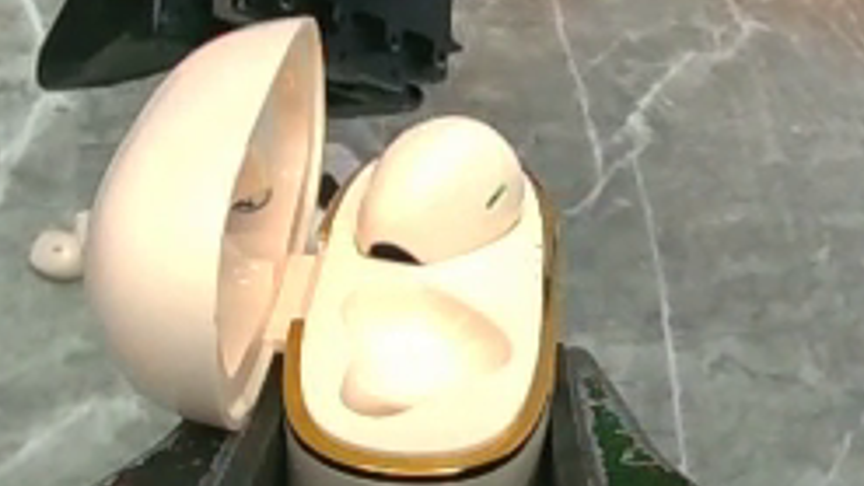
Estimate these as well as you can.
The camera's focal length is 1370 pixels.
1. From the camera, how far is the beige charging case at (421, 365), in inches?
4.6 inches
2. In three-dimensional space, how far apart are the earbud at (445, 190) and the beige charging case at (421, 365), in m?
0.020 meters
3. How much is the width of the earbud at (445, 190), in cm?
1.5 centimeters
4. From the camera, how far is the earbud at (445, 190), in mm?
130 millimeters
